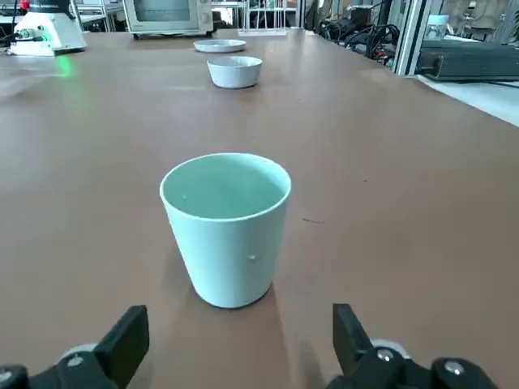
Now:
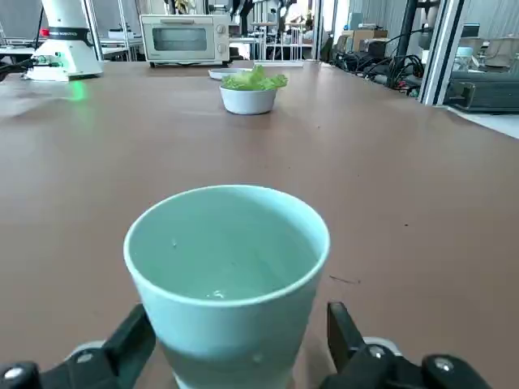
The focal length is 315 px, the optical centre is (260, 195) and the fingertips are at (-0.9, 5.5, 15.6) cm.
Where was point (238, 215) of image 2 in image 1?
[231, 173]
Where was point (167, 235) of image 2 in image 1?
[180, 192]
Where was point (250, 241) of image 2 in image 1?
[240, 191]
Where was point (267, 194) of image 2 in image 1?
[249, 159]
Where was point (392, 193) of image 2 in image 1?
[359, 155]
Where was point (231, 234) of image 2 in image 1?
[227, 187]
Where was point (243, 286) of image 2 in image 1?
[235, 214]
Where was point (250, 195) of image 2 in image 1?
[238, 160]
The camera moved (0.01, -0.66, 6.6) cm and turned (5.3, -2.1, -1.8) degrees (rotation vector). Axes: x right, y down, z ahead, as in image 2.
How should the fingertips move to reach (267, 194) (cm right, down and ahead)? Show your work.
Match in image 1: (249, 159)
Lens distortion: small
Without the rotation = (249, 159) rotated by (-5.3, 2.1, 1.8) degrees = (261, 188)
Disparity in x = 261 - 267 = -6 px, too small to triangulate
Estimated depth ≈ 14.5 cm
Right of the camera = (x - centre x) * depth / focal length = (267 - 260) * 14.5 / 315 = 0.3 cm
Down from the camera = (y - centre y) * depth / focal length = (194 - 195) * 14.5 / 315 = 0.0 cm
Offset = (right, down, depth) - fingertips = (0.3, 0.0, 14.5) - (-0.9, 5.5, 15.6) = (1.2, -5.5, -1.1) cm
Would the fingertips close on that exact spot? no
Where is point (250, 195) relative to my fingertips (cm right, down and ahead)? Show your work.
Match in image 1: (238, 160)
Lens distortion: small
Without the rotation = (238, 160) rotated by (-5.3, 2.1, 1.8) degrees = (250, 189)
Disparity in y = 189 - 195 = -6 px, too small to triangulate
Estimated depth ≈ 14.8 cm
Right of the camera = (x - centre x) * depth / focal length = (250 - 260) * 14.8 / 315 = -0.5 cm
Down from the camera = (y - centre y) * depth / focal length = (195 - 195) * 14.8 / 315 = 0.0 cm
Offset = (right, down, depth) - fingertips = (-0.5, 0.0, 14.8) - (-0.9, 5.5, 15.6) = (0.4, -5.5, -0.8) cm
Would the fingertips close on that exact spot? no
